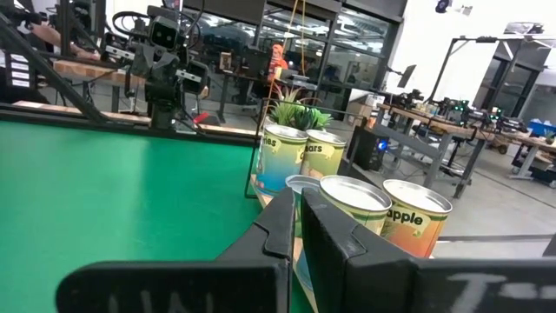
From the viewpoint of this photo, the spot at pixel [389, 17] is 537 cm away.
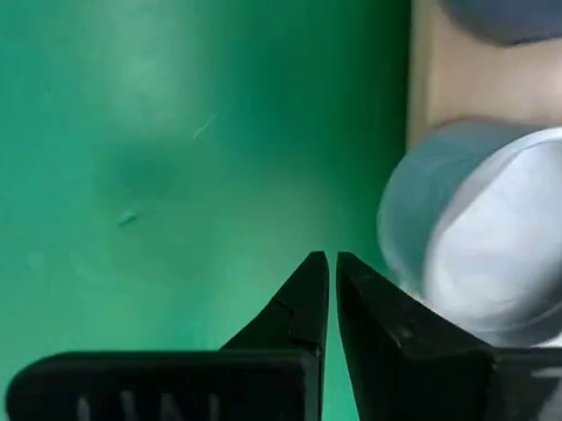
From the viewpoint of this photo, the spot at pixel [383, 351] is 6 cm away.
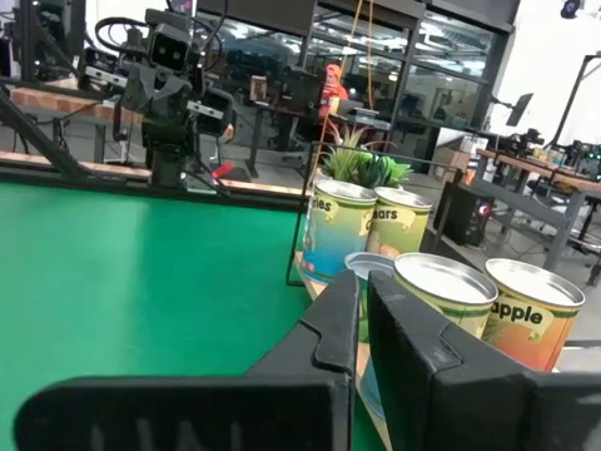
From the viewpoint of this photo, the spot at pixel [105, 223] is 60 cm away.
